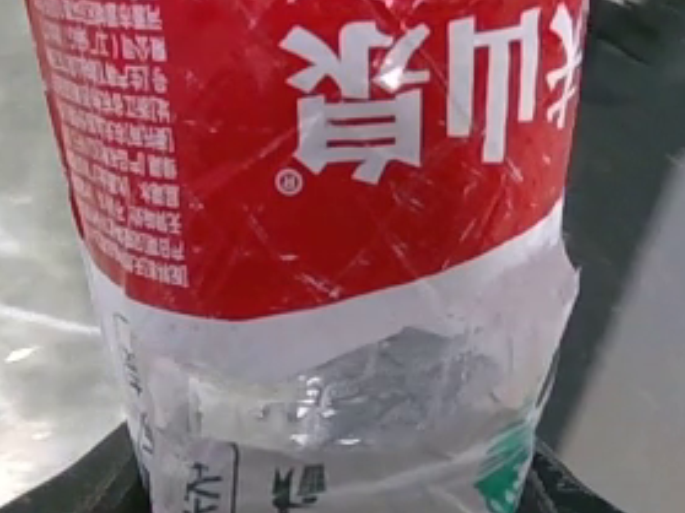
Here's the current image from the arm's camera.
* **the surface at x=558, y=447 vs the surface at x=126, y=290 depth delta:** 29 centimetres
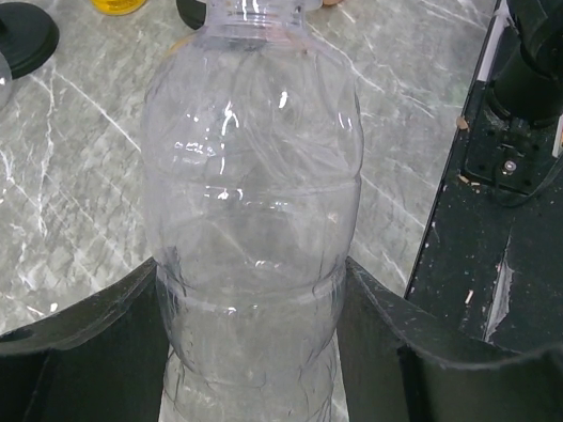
* **the surface at x=385, y=277 vs the surface at x=381, y=421 depth delta:** 26 centimetres
